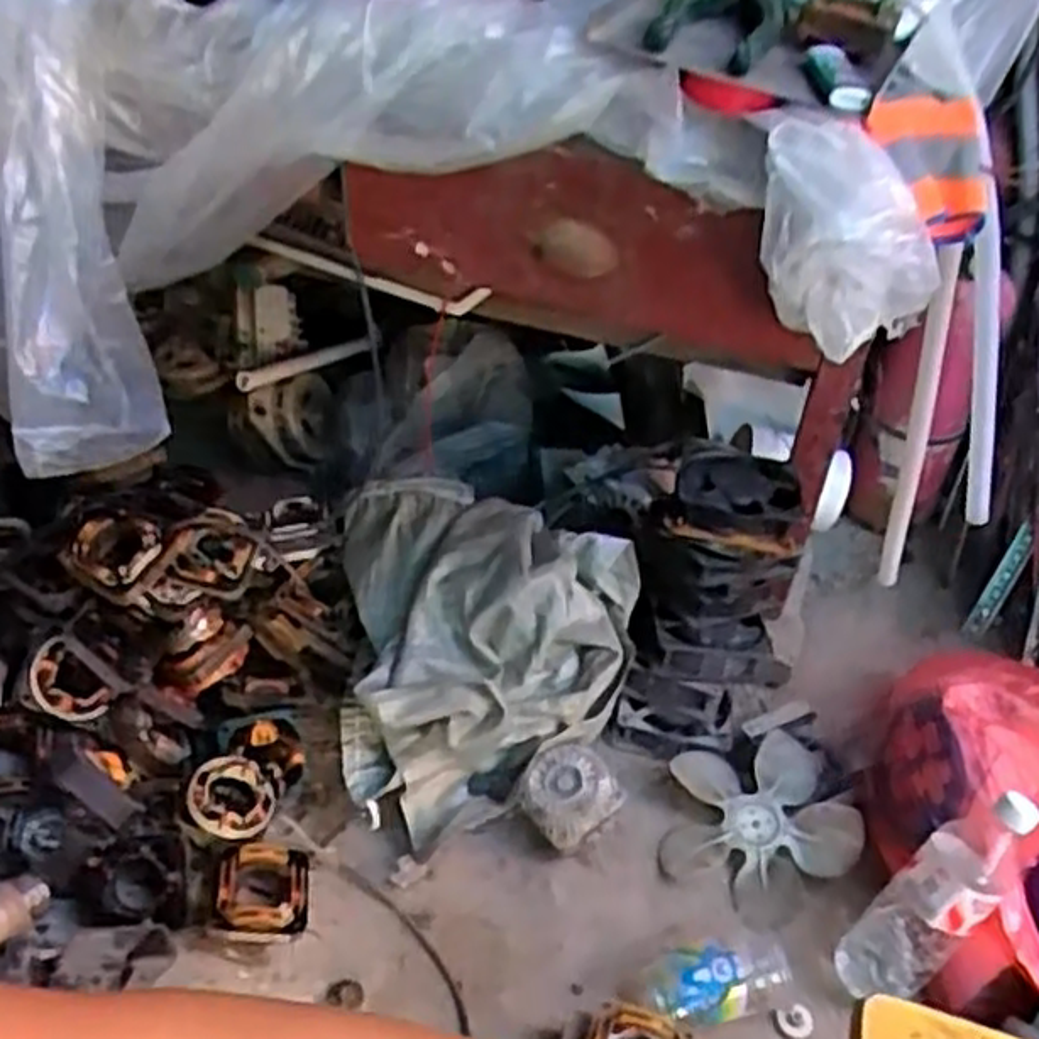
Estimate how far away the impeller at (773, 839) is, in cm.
106.0
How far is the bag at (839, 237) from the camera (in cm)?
59.8
